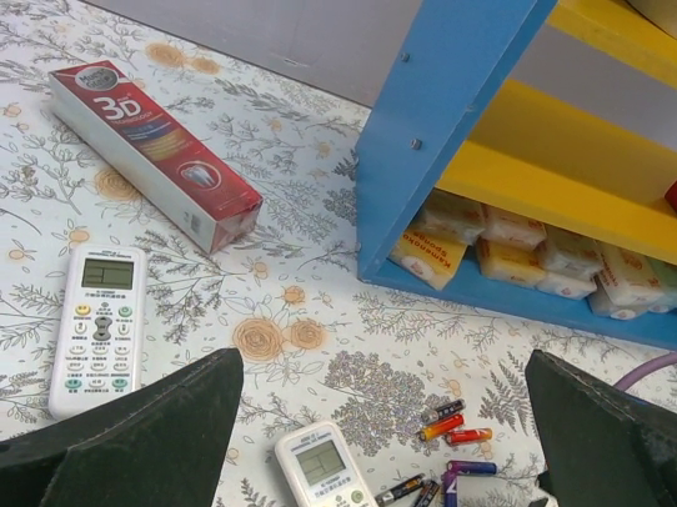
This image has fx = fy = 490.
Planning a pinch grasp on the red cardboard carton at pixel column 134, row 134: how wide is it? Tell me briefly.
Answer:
Looks like 6.5 cm.
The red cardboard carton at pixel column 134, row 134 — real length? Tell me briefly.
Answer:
Estimated 20.2 cm.
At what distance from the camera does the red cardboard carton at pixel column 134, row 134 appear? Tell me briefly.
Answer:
Around 39.8 cm.
